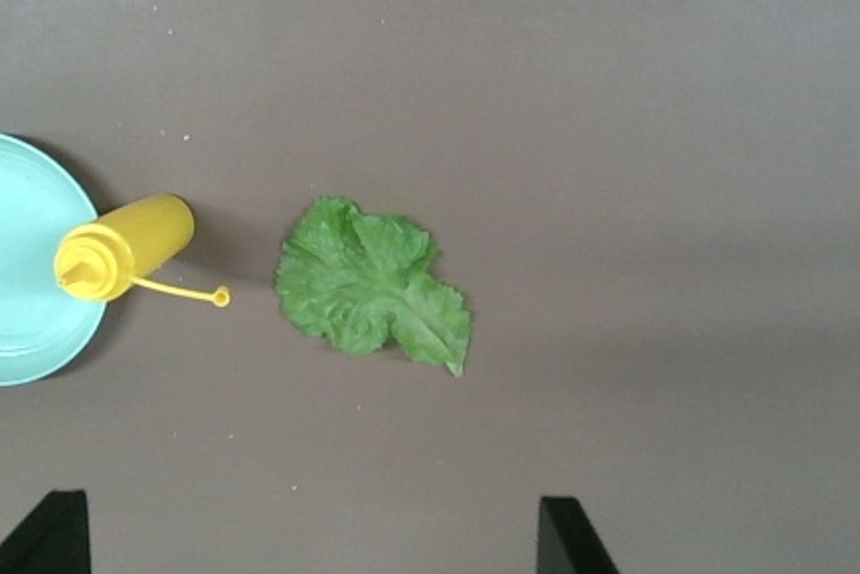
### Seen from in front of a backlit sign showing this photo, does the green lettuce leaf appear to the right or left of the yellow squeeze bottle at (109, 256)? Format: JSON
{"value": "right"}

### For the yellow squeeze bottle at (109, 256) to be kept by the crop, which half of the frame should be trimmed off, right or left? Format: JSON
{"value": "right"}

